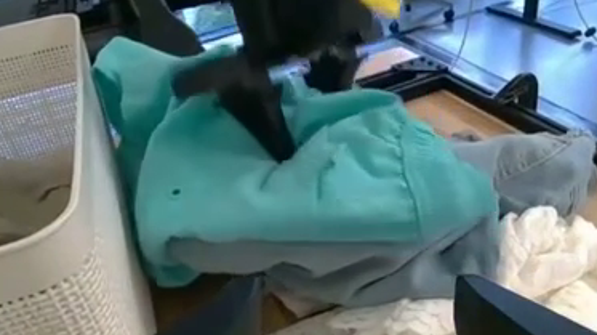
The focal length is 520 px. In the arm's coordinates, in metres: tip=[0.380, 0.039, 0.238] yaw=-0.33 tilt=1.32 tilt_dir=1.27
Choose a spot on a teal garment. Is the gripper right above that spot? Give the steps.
Teal garment: pixel (327, 191)
Spot straight below the gripper: below the image
Offset right in the image ≈ -0.020 m
Offset up in the image ≈ 0.185 m
Image right, in the arm's axes = (cos(yaw), sin(yaw)) = (cos(-0.33), sin(-0.33)) = (0.946, -0.324)
Image up, in the arm's axes = (-sin(yaw), cos(yaw)) = (0.324, 0.946)
Move = offset right · image right + offset up · image up = -0.020 · (0.946, -0.324) + 0.185 · (0.324, 0.946) = (0.041, 0.181) m
New position = tip + move = (0.380, 0.039) + (0.041, 0.181) = (0.421, 0.220) m
Distance to move = √(0.041² + 0.181²) = 0.186 m
Lined up (within 0.02 m)? 0.186 ≥ 0.02, so no
